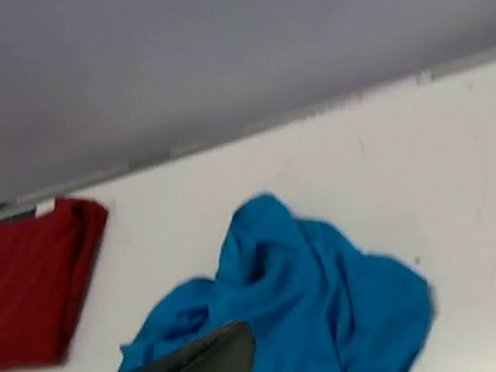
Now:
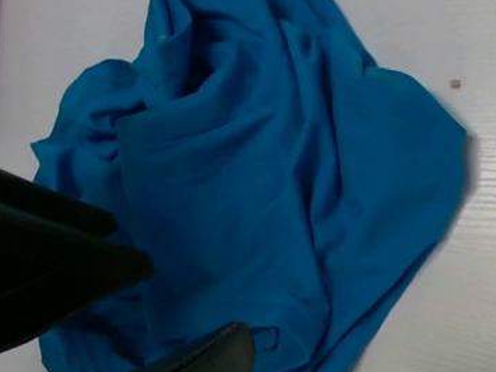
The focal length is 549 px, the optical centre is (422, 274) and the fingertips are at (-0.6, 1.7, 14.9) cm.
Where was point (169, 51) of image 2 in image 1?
[243, 261]
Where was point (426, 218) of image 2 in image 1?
[411, 332]
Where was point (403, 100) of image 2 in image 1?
[388, 266]
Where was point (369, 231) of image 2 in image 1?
[375, 345]
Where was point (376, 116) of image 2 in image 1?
[374, 277]
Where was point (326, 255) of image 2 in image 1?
[347, 367]
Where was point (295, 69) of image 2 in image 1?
[321, 260]
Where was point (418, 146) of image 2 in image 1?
[401, 291]
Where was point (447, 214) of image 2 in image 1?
[423, 330]
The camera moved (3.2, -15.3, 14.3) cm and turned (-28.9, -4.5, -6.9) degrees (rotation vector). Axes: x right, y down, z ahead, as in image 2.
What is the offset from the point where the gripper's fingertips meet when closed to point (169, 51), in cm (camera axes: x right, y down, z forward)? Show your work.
Same point in image 1: (243, 261)
Lens distortion: small
With the camera's turn undone = (243, 261) rotated by (28.9, 4.5, 6.9) degrees = (287, -65)
Shift in x = 287 - 169 = 118 px
Pixels from centre = 287 - 422 = -135 px
Depth = (focal length × move right - pixels from centre × move ahead) / shift = (549 × 3.2 - (-135) × 14.3) / 118 = (1756.8 - (-1930.5)) / 118 = 3687.3 / 118 = 31.2 cm
Right of the camera ≈ -14.6 cm
Down from the camera ≈ -12.9 cm
Offset = (right, down, depth) - fingertips = (-14.6, -12.9, 31.2) - (-0.6, 1.7, 14.9) = (-14.0, -14.6, 16.3) cm
Between the fingers? no
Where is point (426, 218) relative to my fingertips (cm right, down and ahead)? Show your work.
Same point in image 1: (411, 332)
Lens distortion: small
With the camera's turn undone = (411, 332) rotated by (28.9, 4.5, 6.9) degrees = (466, 44)
Shift in y = 44 - 218 = -174 px
Pixels from centre = 44 - 274 = -230 px
Depth = (focal length × move down - pixels from centre × move ahead) / shift = (549 × (-15.3) - (-230) × 14.3) / (-174) = (-8399.7 - (-3289)) / (-174) = -5110.7 / (-174) = 29.4 cm
Right of the camera = (x - centre x) × depth / focal length = (426 - 422) × 29.4 / 549 = 0.2 cm
Down from the camera = (y - centre y) × depth / focal length = (218 - 274) × 29.4 / 549 = -3.0 cm
Offset = (right, down, depth) - fingertips = (0.2, -3.0, 29.4) - (-0.6, 1.7, 14.9) = (0.8, -4.7, 14.5) cm
Between the fingers? no
